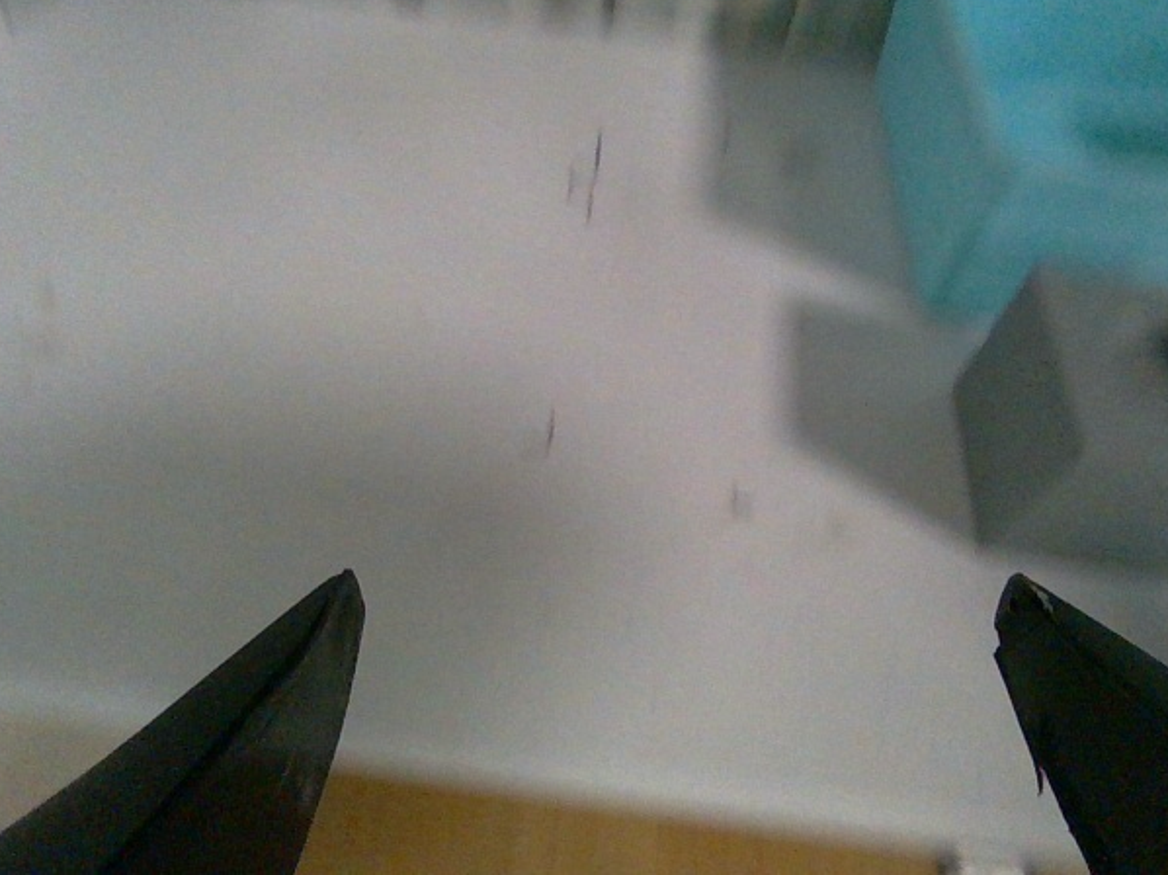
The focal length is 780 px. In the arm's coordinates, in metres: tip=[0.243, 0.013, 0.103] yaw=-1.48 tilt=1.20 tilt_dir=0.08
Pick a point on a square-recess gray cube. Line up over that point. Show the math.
Square-recess gray cube: at (1086, 401)
Spot straight below the gripper: (577, 850)
Error right in the image ≈ 0.169 m
Error up in the image ≈ 0.127 m
Image right, in the arm's axes = (cos(yaw), sin(yaw)) = (cos(-1.48), sin(-1.48)) = (0.091, -0.996)
Image up, in the arm's axes = (-sin(yaw), cos(yaw)) = (0.996, 0.091)
Move = error right · image right + error up · image up = 0.169 · (0.091, -0.996) + 0.127 · (0.996, 0.091) = (0.142, -0.157) m
New position = tip + move = (0.243, 0.013) + (0.142, -0.157) = (0.385, -0.144) m
Length of the move = √(0.142² + (-0.157)²) = 0.212 m
Lined up before the move (within 0.02 m)? 0.212 ≥ 0.02, so no
